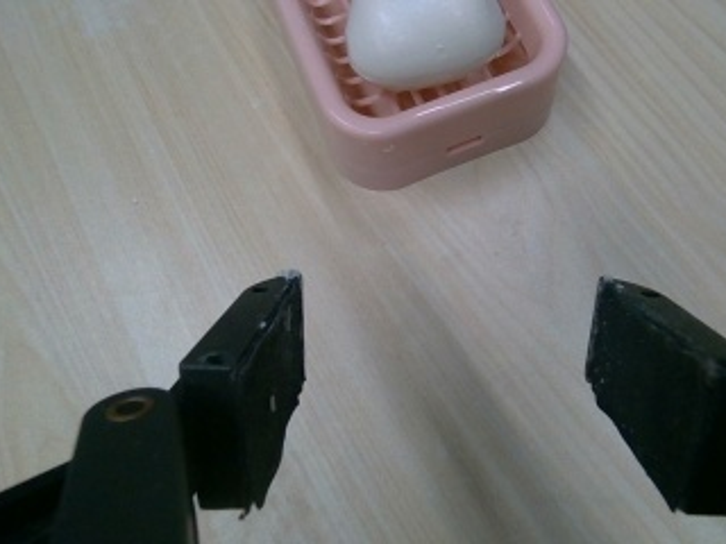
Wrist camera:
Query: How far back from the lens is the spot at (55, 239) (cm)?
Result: 19.2 cm.
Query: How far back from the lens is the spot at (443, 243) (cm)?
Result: 17.2 cm.
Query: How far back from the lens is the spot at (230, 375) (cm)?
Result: 6.8 cm.
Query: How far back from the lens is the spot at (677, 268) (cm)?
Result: 16.0 cm.
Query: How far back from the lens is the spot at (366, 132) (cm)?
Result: 15.1 cm.
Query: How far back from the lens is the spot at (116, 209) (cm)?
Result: 19.2 cm.
